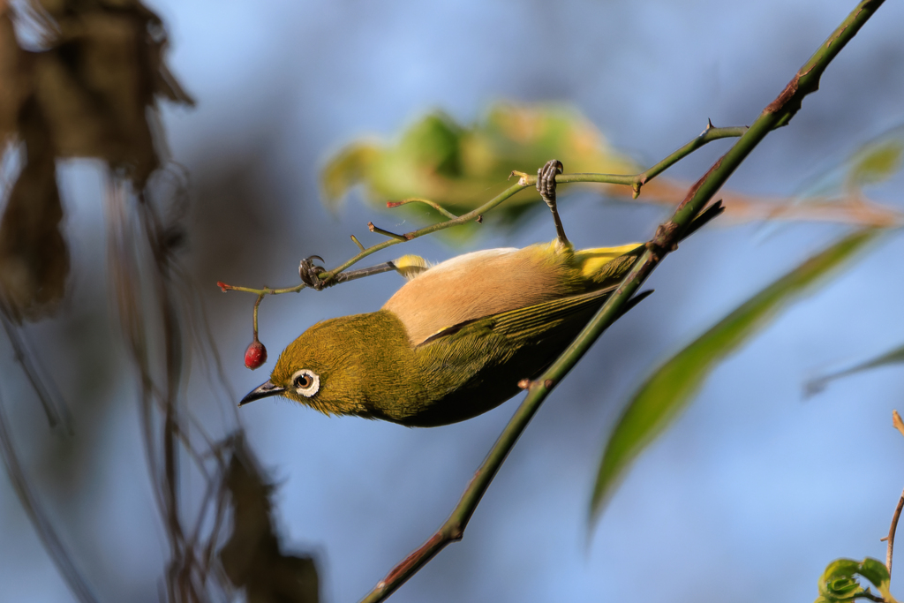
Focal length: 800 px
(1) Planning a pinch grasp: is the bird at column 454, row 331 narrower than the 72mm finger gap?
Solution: yes
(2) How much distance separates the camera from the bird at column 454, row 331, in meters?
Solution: about 0.180m
